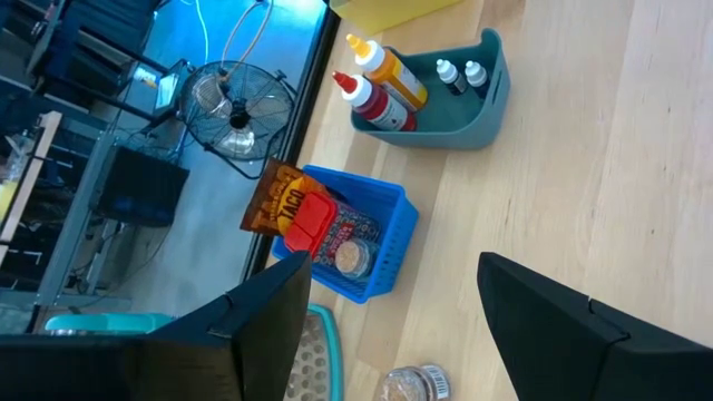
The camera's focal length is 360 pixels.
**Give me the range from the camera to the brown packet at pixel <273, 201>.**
37.0 centimetres

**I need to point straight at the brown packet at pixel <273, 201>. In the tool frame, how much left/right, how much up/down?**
10.0 centimetres to the left, then 6.8 centimetres down

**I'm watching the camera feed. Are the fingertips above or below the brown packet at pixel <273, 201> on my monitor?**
below

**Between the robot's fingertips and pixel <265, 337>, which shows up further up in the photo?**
the robot's fingertips

